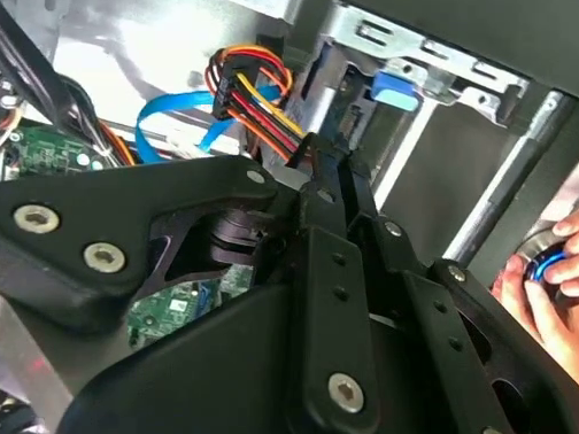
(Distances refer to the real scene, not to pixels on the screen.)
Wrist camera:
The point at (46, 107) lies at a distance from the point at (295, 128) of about 11.9 centimeters.
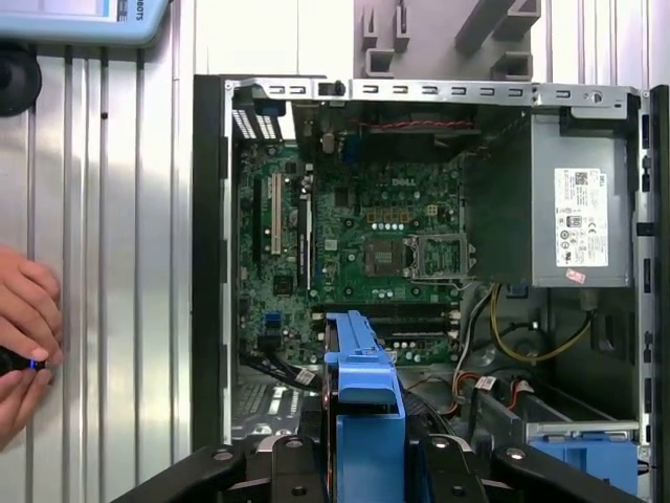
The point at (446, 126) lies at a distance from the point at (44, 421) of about 51.8 centimeters.
